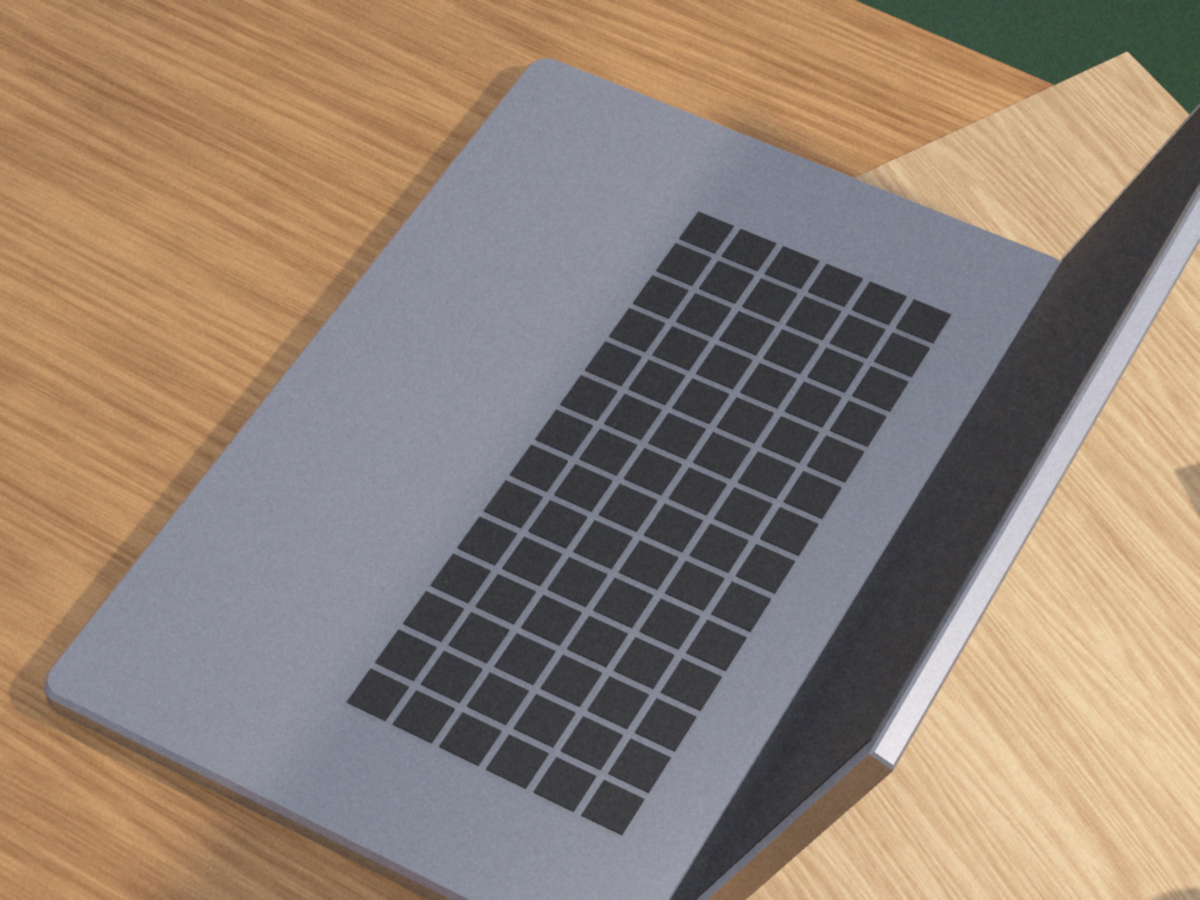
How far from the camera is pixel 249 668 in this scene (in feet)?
3.505

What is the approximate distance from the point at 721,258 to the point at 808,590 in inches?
6.34

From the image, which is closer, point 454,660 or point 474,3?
point 454,660

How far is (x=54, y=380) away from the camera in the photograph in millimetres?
1167

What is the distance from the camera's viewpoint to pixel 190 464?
1141 mm

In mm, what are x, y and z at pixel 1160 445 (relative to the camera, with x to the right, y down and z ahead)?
(213, -2, 1139)

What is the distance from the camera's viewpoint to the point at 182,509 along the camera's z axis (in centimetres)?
111.1

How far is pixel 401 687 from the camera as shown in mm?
1062

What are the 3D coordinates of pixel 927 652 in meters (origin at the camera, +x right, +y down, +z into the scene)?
(0.090, 0.056, 0.826)

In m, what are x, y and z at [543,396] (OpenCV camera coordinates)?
(-0.021, -0.020, 1.141)

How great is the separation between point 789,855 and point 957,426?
30.0cm

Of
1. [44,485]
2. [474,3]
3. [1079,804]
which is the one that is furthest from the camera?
[474,3]

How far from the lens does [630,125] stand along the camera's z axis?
4.022 ft

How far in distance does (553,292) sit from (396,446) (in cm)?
9.5

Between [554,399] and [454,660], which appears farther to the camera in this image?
[554,399]

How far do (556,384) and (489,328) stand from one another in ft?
0.126

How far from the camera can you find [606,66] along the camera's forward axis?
1.266 metres

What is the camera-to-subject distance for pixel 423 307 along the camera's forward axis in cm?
116.9

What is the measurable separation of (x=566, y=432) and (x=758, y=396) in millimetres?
75

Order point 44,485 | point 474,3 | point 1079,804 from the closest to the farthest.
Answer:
point 1079,804
point 44,485
point 474,3

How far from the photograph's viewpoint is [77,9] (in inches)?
50.80

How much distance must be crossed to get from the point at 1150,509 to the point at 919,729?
0.133 m
